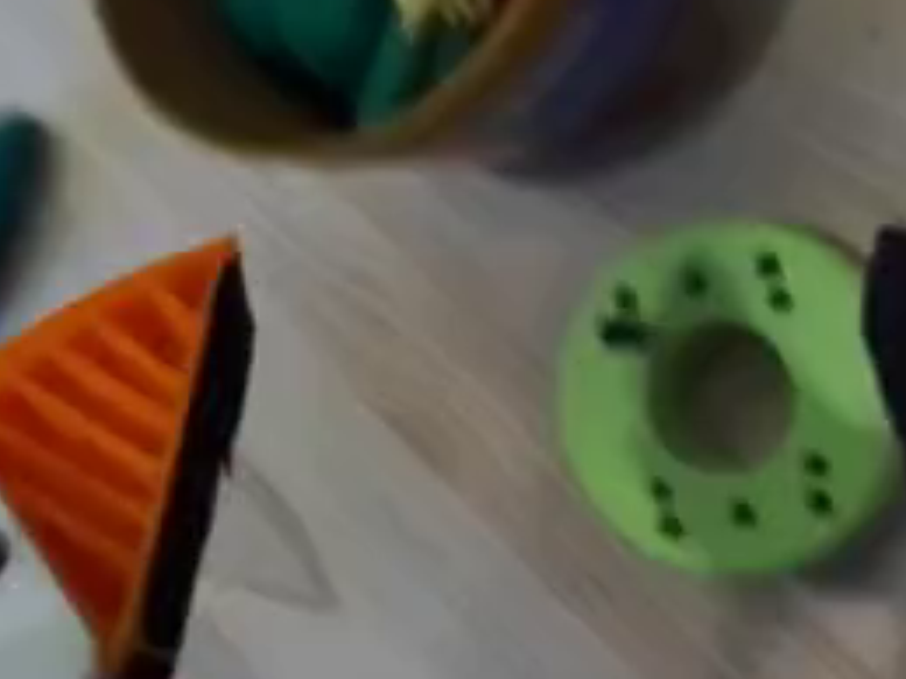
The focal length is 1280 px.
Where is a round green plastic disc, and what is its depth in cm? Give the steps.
Location: (739, 274)
Edges: (687, 228), (754, 571)
Size in the image = √((754 − 687)² + (571 − 228)²) = 349 px
Real size ≈ 8.3 cm
Distance = focal length × real size ÷ size in the image = 1280 × 8.3 ÷ 349 = 30.4 cm
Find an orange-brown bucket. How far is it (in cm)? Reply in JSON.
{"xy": [536, 85], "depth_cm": 27.7}
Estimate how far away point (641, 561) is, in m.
0.334
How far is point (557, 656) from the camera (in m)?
0.344
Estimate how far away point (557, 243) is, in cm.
35.3
